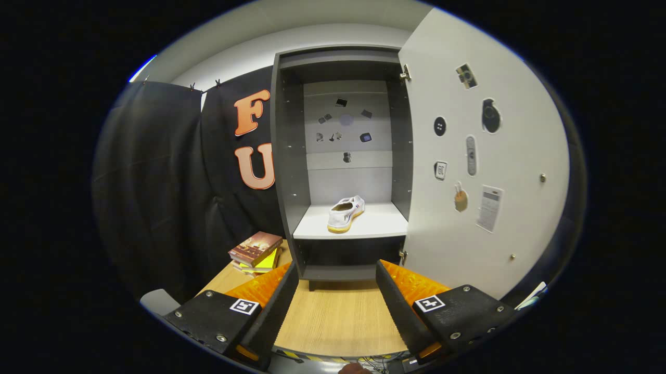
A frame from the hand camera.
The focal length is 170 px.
Prompt: What's the length of the vector from the grey shoe cabinet @ (289, 171) to the wooden table @ (338, 317)?
A. 56 centimetres
B. 116 centimetres
Response: A

Prompt: Compute the depth of pixel (435, 221) in camera coordinates.
A. 30 centimetres
B. 45 centimetres
C. 98 centimetres
D. 66 centimetres
Response: A

Prompt: How far does pixel (195, 219) lie from the point of view of this shot?
A. 132 centimetres
B. 75 centimetres
Response: B

